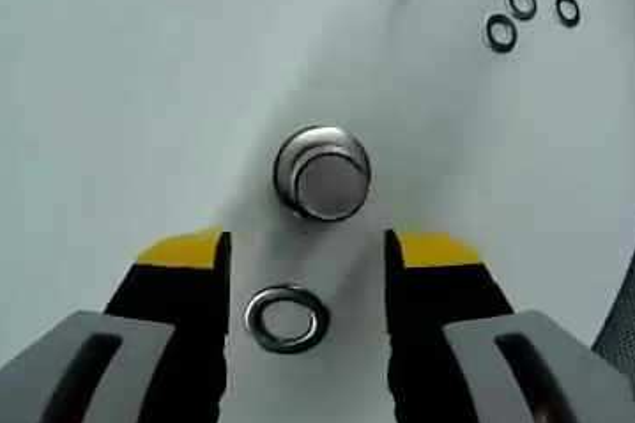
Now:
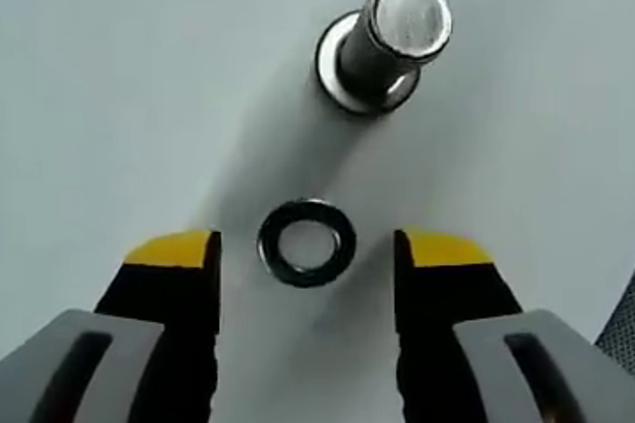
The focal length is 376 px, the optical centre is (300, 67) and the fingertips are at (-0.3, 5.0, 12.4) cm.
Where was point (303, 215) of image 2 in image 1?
[282, 298]
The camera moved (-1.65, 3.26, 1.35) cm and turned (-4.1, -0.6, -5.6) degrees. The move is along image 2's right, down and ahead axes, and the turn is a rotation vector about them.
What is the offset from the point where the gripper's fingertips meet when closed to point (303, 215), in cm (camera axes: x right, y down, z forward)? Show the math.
In image 1: (282, 298)
Lens distortion: too large to triangulate
Depth by eye ≈ 13.2 cm
Right of the camera ≈ 0.1 cm
Down from the camera ≈ 5.5 cm
From the fingertips = (right, down, depth) − fingertips = (0.1, 5.5, 13.2) − (-0.3, 5.0, 12.4) = (0.4, 0.5, 0.8) cm
Between the fingers? maybe
